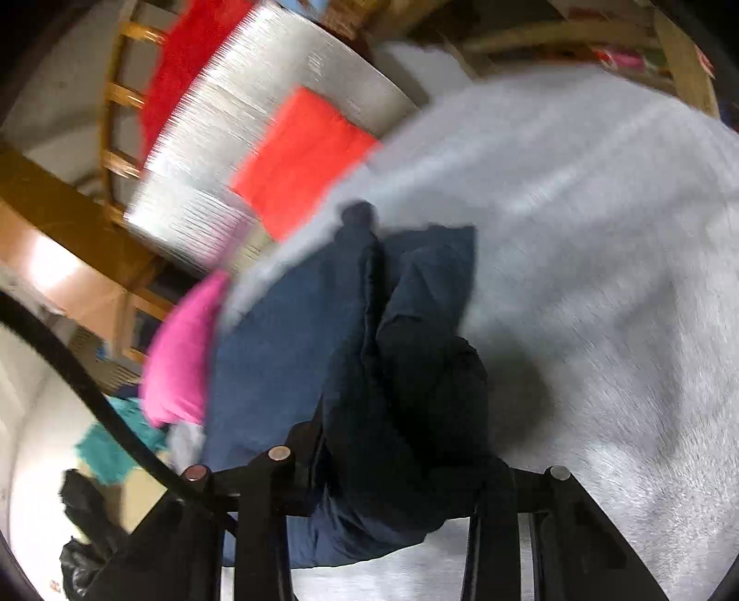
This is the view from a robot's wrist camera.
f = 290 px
[request] Tell me the distance from the viewpoint to the point at 596,358.
[reply] Approximately 0.111 m.
[request] the point at 584,511 vs the point at 440,114, which is further away
[reply] The point at 440,114.
[request] Report the depth value at the point at 218,122.
[reply] Approximately 0.603 m.
[request] What distance is the point at 271,397 from the camera at?
[reply] Approximately 0.229 m.
[request] Tell me the distance between the point at 218,122 and the point at 583,388.
[reply] Approximately 1.001 m.
